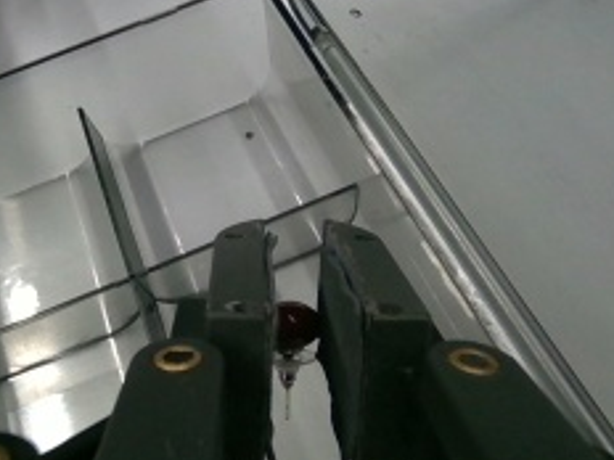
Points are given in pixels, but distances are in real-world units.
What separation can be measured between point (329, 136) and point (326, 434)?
0.078 m

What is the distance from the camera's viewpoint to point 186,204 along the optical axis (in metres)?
0.173

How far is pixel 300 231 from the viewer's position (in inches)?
5.86

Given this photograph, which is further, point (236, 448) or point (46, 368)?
point (46, 368)

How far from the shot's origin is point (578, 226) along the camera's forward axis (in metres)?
0.164

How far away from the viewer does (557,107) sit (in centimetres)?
18.4

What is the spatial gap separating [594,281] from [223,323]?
0.120m

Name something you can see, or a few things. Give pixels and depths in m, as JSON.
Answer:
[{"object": "bead", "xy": [297, 329], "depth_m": 0.088}]

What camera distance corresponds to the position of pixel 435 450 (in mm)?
68

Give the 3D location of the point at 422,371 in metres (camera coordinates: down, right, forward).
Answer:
(0.016, 0.013, 0.069)

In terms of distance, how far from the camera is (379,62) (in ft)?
0.644

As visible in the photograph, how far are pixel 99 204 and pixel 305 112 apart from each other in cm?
7.0

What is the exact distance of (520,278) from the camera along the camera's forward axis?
6.18 inches

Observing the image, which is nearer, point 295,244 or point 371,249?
point 371,249

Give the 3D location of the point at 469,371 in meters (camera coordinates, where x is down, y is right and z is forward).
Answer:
(0.016, 0.018, 0.067)

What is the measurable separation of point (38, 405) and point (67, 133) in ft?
0.258

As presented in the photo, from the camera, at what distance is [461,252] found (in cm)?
11.2

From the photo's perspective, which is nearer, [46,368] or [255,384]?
[255,384]
